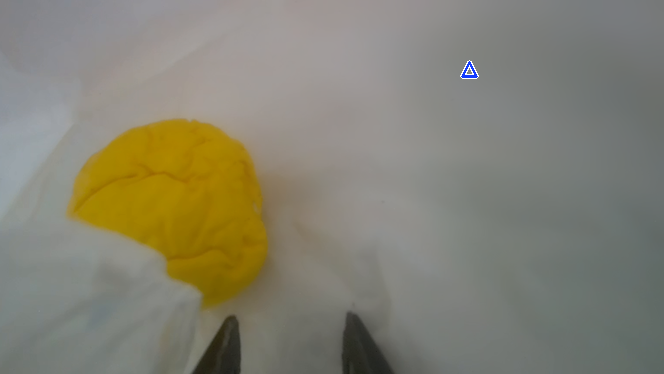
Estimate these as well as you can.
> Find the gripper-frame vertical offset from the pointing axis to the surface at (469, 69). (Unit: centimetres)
up: 6.4 centimetres
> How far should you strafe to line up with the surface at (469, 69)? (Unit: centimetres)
right: 8.4 centimetres
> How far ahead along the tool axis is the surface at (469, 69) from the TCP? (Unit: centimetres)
7.6 centimetres
